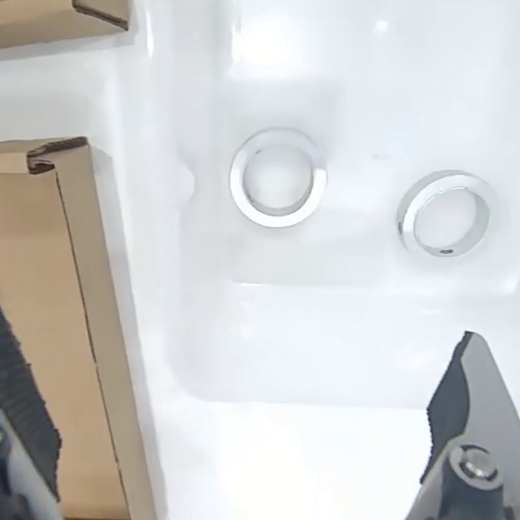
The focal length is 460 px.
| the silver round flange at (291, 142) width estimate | 49 millimetres |
